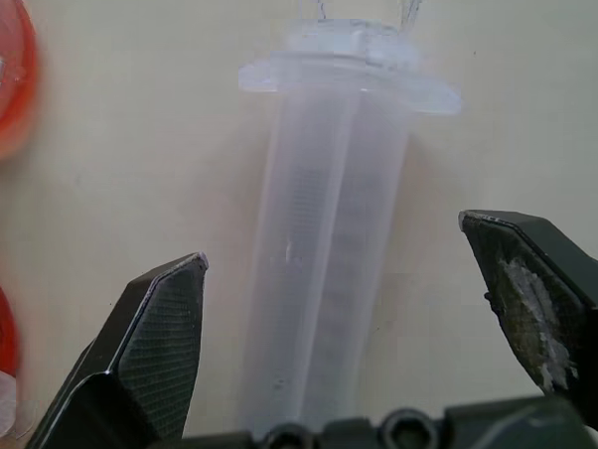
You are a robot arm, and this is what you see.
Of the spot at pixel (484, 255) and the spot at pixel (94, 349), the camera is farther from the spot at pixel (484, 255).
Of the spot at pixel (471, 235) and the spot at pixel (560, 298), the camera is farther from the spot at pixel (471, 235).
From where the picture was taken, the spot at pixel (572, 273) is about 6 cm away.
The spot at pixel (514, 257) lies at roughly 8 cm from the camera.
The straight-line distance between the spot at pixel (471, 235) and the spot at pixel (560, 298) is 3 cm.
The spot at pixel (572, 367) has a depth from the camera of 6 cm.
